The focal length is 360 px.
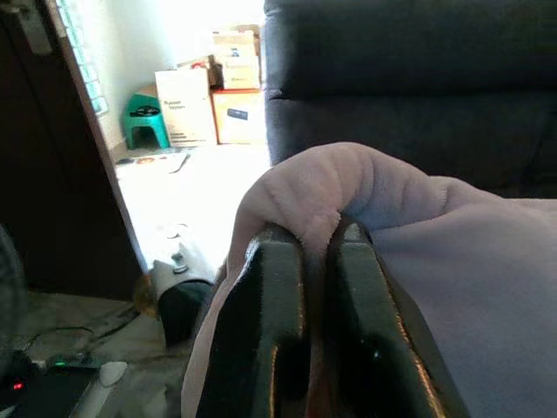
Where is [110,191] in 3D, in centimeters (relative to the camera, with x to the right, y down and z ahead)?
(-47.8, -4.1, 98.8)

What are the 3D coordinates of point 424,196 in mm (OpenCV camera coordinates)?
(44, -3, 108)

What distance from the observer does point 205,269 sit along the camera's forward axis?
1.00 meters

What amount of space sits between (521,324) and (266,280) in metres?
0.06

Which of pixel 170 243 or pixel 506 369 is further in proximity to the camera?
pixel 170 243

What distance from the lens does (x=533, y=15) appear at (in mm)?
621

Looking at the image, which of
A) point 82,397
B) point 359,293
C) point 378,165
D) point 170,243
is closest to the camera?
point 359,293

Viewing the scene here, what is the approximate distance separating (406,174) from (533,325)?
0.05 m

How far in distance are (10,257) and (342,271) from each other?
36.6 centimetres

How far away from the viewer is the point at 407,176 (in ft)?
0.35

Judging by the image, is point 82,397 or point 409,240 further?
point 82,397

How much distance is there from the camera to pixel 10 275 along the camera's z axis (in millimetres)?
326

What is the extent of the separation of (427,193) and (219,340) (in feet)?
0.26

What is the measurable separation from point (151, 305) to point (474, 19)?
1.03 metres

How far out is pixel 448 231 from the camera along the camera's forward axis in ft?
0.33

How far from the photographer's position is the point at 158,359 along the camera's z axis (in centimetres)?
99.0

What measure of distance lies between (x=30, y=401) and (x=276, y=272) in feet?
2.17

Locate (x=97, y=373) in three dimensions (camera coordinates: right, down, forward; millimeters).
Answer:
(-324, 296, 616)

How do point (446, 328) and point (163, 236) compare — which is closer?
point (446, 328)

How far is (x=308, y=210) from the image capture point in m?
0.09

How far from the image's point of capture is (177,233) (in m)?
1.17

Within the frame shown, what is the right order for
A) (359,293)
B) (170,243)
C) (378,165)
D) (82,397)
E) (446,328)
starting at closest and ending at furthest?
(359,293)
(446,328)
(378,165)
(82,397)
(170,243)

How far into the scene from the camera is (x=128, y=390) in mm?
656
